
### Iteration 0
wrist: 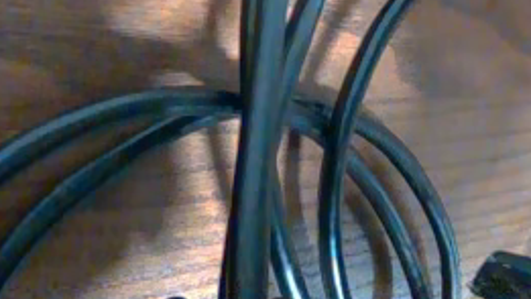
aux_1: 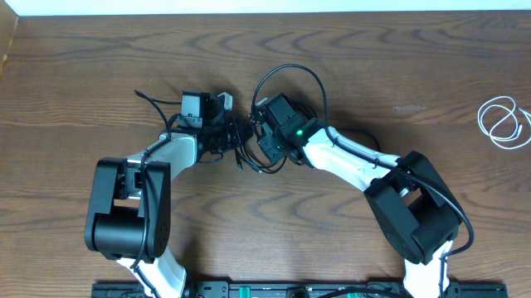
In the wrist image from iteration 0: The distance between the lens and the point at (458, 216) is 18 centimetres.

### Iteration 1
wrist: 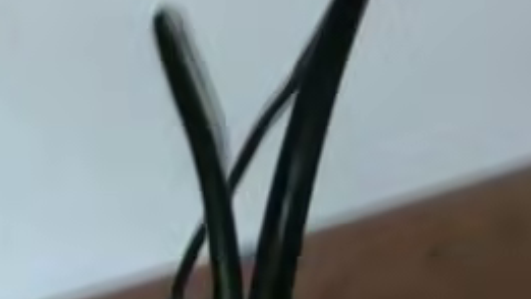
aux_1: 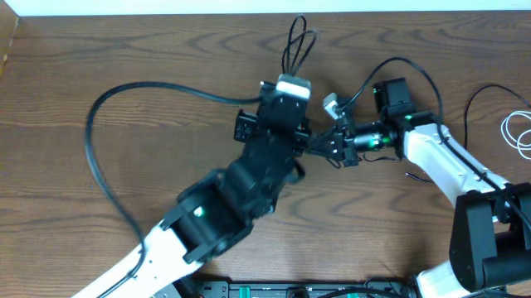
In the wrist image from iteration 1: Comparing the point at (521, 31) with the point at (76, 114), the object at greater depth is the point at (521, 31).
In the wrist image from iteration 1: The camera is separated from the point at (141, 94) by 58 centimetres.
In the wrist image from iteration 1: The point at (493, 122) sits 74 centimetres from the camera.
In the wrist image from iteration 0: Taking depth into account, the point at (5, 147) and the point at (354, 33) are 8 centimetres apart.
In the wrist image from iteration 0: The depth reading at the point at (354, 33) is 14 centimetres.
